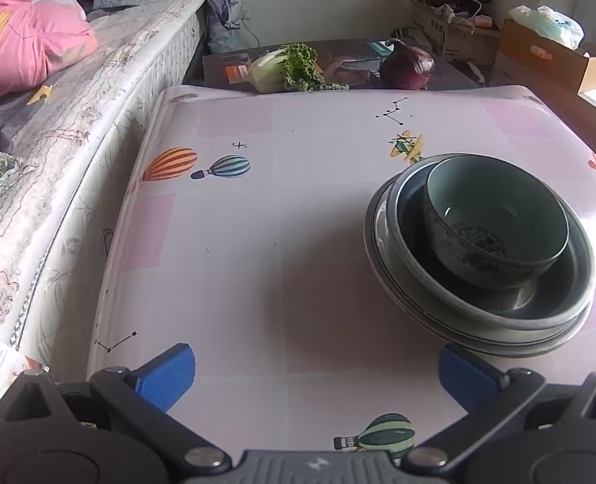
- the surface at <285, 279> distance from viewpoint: 11.4 inches.
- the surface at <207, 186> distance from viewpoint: 14.7 inches.
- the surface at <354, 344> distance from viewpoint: 9.9 inches.
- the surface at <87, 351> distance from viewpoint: 15.2 inches.
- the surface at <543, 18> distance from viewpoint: 29.6 inches.
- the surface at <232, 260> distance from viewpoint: 12.0 inches.
